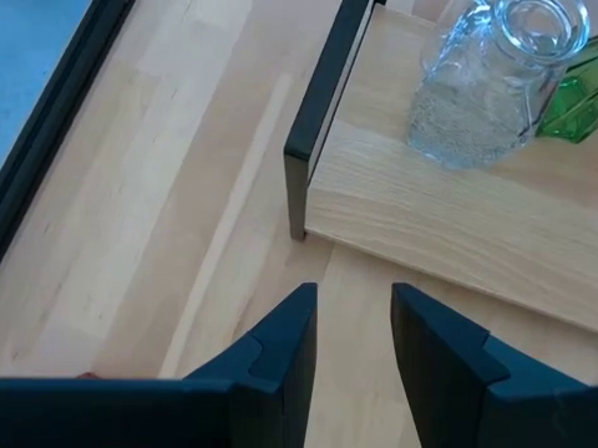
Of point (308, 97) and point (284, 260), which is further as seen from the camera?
point (284, 260)

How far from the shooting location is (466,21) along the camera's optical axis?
7.90 inches

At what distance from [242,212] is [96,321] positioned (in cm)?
13.9

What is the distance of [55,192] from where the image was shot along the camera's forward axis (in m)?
0.33

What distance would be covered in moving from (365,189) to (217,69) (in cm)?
17.7

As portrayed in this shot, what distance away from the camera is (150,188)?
1.098 feet

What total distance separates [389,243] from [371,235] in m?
0.01

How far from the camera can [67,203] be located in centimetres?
33.1

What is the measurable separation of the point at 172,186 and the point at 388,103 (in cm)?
18.5

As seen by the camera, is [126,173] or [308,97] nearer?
[308,97]

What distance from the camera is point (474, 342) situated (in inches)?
2.74

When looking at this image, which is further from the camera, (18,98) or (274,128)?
(18,98)

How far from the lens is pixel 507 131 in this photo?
0.21 metres

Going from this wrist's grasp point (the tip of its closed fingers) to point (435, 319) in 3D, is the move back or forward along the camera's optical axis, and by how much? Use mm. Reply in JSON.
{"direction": "back", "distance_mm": 29}

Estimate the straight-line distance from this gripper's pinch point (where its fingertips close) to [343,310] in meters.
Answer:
0.21

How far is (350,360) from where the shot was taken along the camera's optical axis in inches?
12.12

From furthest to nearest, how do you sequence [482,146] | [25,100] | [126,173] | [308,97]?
[25,100]
[126,173]
[482,146]
[308,97]

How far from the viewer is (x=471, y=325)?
77mm

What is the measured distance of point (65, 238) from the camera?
12.78 inches

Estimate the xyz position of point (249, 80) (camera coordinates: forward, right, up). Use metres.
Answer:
(0.357, -0.043, 0.126)

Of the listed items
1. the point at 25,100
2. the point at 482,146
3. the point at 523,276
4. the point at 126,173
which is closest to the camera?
the point at 482,146

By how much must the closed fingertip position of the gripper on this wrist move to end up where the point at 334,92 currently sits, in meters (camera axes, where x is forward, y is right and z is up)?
(0.051, 0.000, 0.072)

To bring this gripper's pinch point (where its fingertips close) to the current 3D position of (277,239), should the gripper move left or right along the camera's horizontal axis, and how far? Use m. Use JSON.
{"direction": "left", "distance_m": 0.032}

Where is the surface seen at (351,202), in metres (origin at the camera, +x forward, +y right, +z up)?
(0.291, 0.039, 0.016)

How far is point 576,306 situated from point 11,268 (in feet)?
1.39

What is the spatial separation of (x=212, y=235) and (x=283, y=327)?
0.26m

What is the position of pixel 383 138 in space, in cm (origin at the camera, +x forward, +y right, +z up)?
(30.2, 6.4, 6.4)
